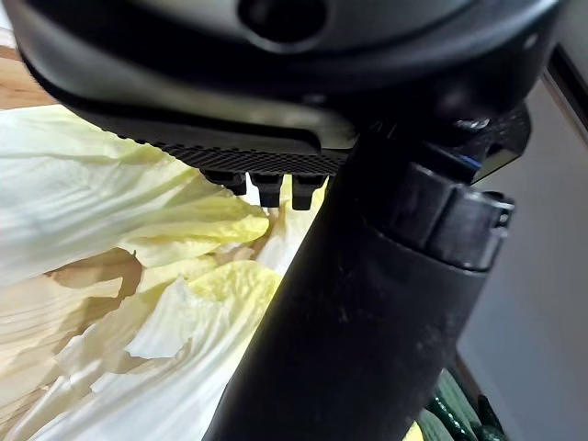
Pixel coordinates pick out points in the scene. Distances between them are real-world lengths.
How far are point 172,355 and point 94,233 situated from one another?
8.6 cm

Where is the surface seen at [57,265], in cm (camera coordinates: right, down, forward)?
(-13.3, 1.6, 14.6)

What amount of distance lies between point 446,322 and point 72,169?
0.205 m

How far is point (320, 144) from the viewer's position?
0.197ft

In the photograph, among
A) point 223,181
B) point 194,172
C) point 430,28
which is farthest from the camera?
point 194,172

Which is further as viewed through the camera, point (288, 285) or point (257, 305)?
point (257, 305)

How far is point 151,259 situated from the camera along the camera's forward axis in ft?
0.591

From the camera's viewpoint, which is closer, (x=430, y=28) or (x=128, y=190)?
(x=430, y=28)

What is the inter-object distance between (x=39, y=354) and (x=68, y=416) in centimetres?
3.3

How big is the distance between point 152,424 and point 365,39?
0.175 m

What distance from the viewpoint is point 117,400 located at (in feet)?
0.439

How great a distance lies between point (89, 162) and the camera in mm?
168

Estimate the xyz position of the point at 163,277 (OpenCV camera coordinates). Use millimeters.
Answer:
(-96, 28, 183)

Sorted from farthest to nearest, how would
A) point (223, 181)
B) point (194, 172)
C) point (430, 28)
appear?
point (194, 172)
point (223, 181)
point (430, 28)

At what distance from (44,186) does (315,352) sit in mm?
183

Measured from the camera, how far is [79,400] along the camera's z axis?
131 millimetres

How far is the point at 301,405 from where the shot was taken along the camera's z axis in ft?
0.152

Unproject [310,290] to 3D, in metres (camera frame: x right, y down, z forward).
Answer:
(0.001, 0.009, 0.047)

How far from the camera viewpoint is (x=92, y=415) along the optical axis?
5.00 inches

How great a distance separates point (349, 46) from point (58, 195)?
0.609ft

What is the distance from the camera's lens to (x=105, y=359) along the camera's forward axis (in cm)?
14.4

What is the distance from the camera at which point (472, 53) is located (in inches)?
1.44

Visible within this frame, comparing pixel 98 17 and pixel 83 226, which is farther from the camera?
pixel 83 226
